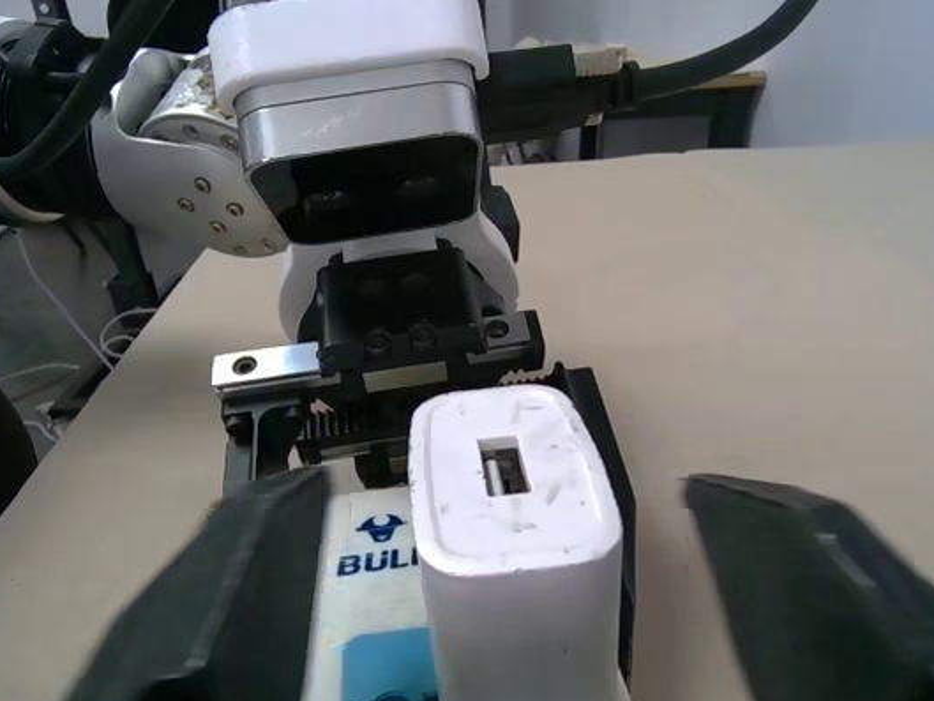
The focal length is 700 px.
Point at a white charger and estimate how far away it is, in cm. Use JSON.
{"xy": [516, 512], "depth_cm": 9.1}
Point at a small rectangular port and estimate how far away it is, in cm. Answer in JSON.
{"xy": [504, 468], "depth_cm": 10.1}
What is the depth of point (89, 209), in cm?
25.1
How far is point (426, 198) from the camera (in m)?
0.146
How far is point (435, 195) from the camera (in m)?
0.145
